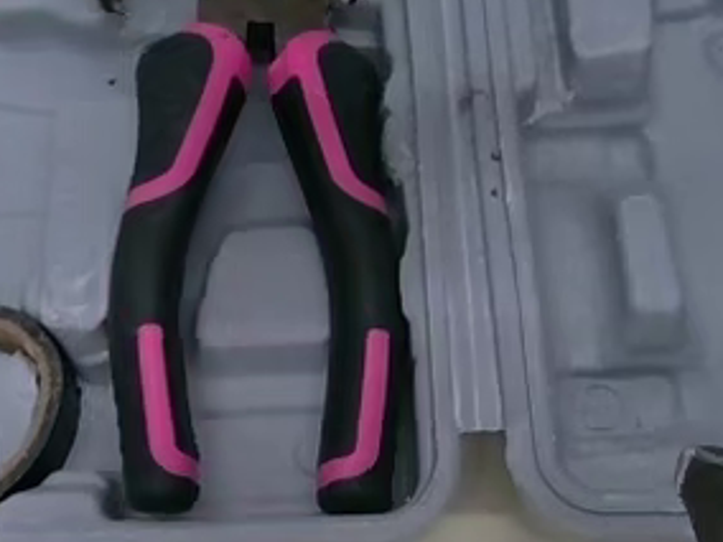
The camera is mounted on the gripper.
Estimate depth: the open tool case at (594,72).
210mm
Roughly how far is point (212,220) from point (327,321) in the actual scene?
34mm
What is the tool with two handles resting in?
A grey molded plastic case
What's the as-the-crow-flies distance from the tape roll at (54,410) to the open tool case at (594,72)?
125mm
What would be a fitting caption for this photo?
Pliers with black and pink handles lie in a grey molded case.
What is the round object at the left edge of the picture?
A roll of tape
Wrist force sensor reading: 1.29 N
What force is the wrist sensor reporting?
The wrist sensor is reporting a force of 1.29 N.
At what distance from the camera does the tape roll at (54,410) appear?
178mm
